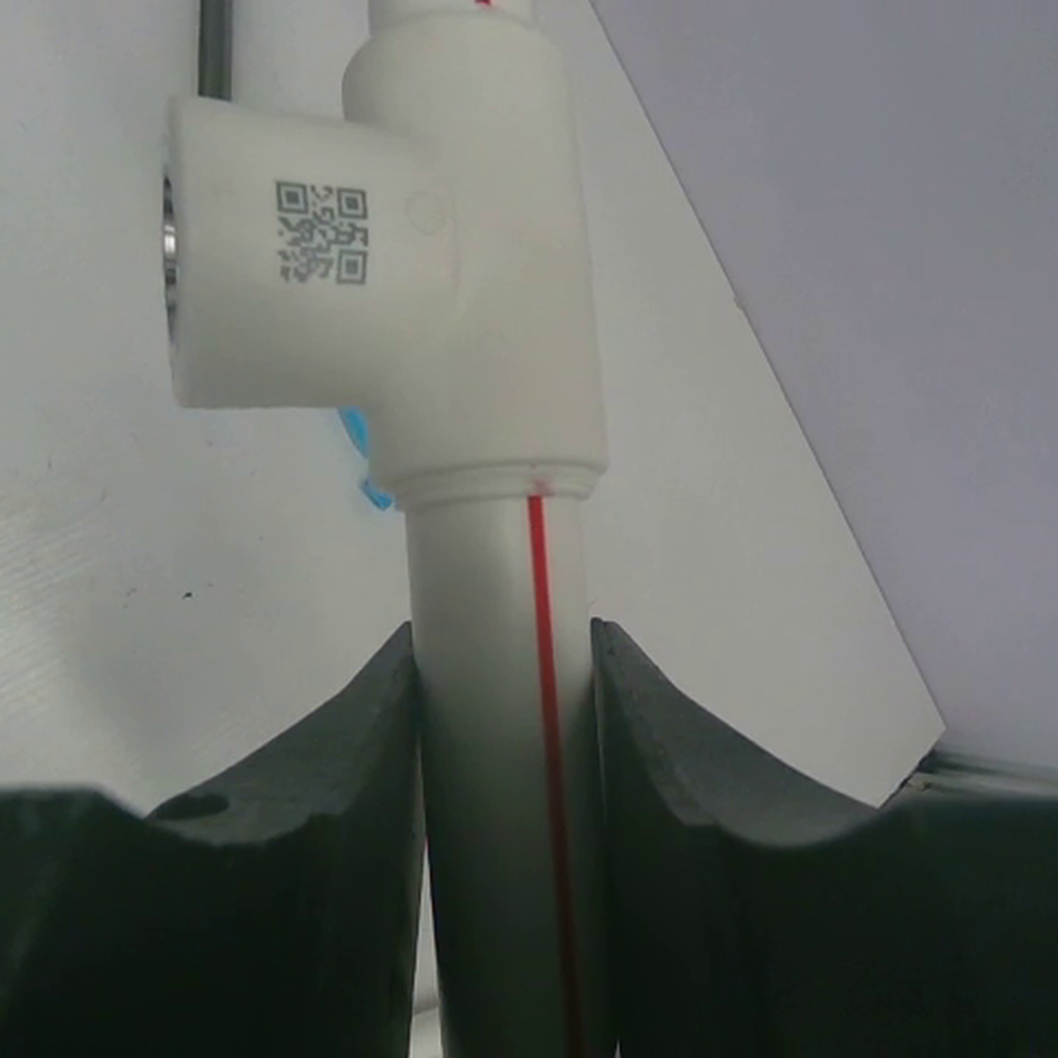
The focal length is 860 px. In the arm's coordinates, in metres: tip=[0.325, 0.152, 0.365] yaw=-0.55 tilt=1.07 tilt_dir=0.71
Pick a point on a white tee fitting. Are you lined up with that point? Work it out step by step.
White tee fitting: pixel (382, 263)
Spot straight below the gripper: (208, 637)
Error right in the image: about -0.040 m, after correcting for the viewing angle (in raw pixels, the point is right of the landing spot)
Error up in the image: about 0.044 m
Image right, in the arm's axes = (cos(yaw), sin(yaw)) = (cos(-0.55), sin(-0.55)) = (0.853, -0.523)
Image up, in the arm's axes = (-sin(yaw), cos(yaw)) = (0.523, 0.853)
Move = error right * image right + error up * image up = -0.040 * (0.853, -0.523) + 0.044 * (0.523, 0.853) = (-0.011, 0.058) m
Target = tip + move = (0.325, 0.152) + (-0.011, 0.058) = (0.314, 0.210) m
Distance to move = sqrt((-0.011)^2 + 0.058^2) = 0.059 m
Lined up (within 0.02 m)? 0.059 >= 0.02, so no
